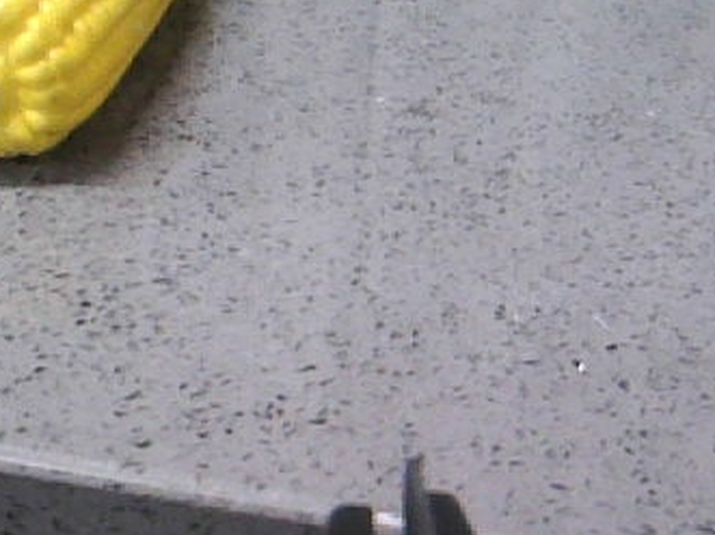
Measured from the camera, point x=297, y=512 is 177 mm away.
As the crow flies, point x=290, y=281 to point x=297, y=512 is 63 mm.
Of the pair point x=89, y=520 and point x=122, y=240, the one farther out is point x=122, y=240.
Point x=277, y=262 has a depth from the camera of 232 mm.
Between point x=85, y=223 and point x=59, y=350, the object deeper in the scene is point x=85, y=223.
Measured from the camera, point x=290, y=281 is 227 mm away.
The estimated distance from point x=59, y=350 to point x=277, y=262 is 51 mm.
